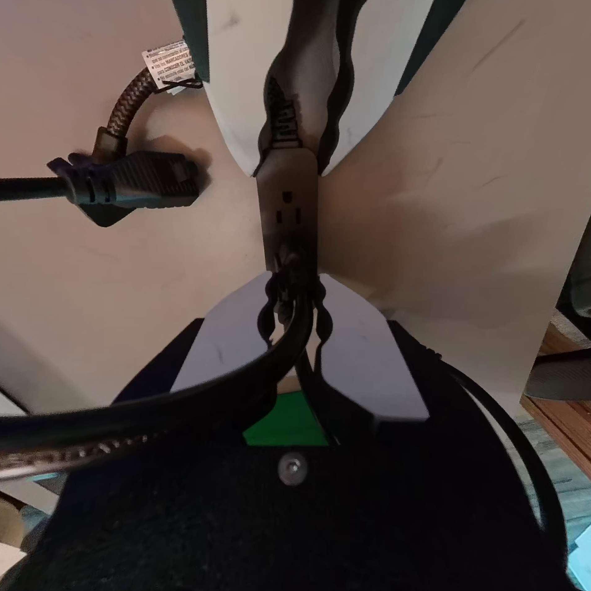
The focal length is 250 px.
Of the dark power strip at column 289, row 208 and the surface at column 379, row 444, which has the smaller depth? the surface at column 379, row 444
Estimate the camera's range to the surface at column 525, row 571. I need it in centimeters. 3.8 cm
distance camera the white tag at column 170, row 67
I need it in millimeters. 127 mm
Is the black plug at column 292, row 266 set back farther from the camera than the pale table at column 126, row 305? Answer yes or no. no
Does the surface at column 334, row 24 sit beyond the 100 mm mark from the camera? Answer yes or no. yes
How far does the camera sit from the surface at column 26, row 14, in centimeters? 12.8 cm
